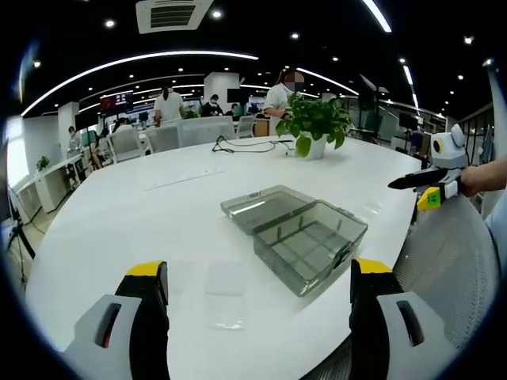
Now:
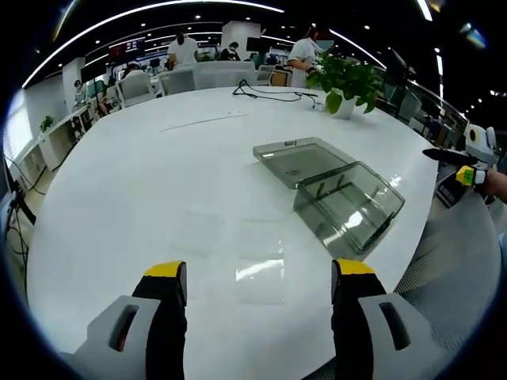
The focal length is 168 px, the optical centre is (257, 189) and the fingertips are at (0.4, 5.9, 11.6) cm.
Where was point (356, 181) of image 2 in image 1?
[320, 219]
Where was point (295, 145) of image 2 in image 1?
[259, 196]
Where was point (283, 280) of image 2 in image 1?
[243, 312]
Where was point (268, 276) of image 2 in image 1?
[230, 308]
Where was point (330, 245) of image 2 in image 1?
[286, 280]
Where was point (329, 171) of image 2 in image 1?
[284, 215]
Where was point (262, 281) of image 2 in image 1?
[225, 313]
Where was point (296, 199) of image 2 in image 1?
[254, 244]
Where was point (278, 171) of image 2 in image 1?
[240, 222]
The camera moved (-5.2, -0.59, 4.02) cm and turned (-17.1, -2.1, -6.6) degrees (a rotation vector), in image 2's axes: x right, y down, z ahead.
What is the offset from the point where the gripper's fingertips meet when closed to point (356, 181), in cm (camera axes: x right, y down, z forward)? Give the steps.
Match in image 1: (320, 219)
Lens distortion: too large to triangulate
Estimated depth ≈ 27.6 cm
Right of the camera ≈ 18.7 cm
Down from the camera ≈ -1.5 cm
From the fingertips = (right, down, depth) - fingertips = (18.7, -1.5, 27.6) - (0.4, 5.9, 11.6) = (18.3, -7.4, 16.0) cm
If I closed now, would that point be between the fingertips? no
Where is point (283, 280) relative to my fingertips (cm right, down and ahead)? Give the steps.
Match in image 1: (243, 312)
Lens distortion: too large to triangulate
Estimated depth ≈ 15.7 cm
Right of the camera ≈ 2.8 cm
Down from the camera ≈ 9.6 cm
From the fingertips = (right, down, depth) - fingertips = (2.8, 9.6, 15.7) - (0.4, 5.9, 11.6) = (2.4, 3.7, 4.1) cm
If I closed now, would that point be between the fingertips? no
